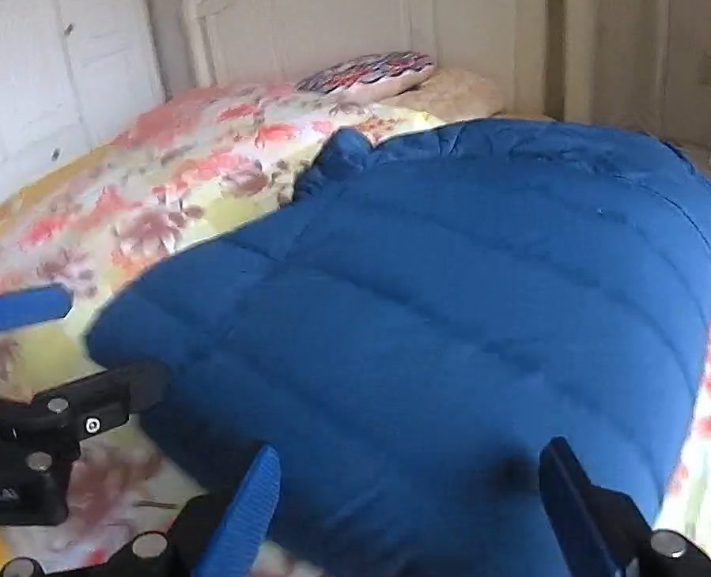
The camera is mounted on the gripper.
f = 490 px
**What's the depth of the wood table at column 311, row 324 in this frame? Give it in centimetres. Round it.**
The camera can't see the wood table from here.

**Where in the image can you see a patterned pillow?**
column 372, row 71

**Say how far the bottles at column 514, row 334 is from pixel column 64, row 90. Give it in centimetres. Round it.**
I'd need a view that shows the bottles, and this one doesn't.

